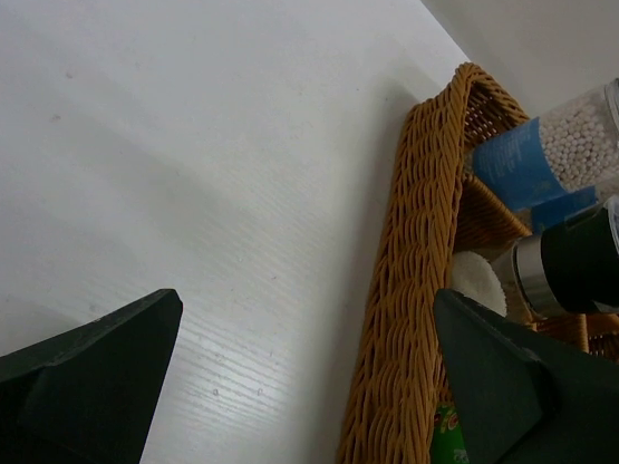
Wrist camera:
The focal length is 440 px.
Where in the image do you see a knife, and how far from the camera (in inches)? Not in view
Locate a blue-labelled shaker and estimate the distance from the camera (inches). column 578, row 144, 10.5 inches
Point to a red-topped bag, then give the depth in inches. Not in view
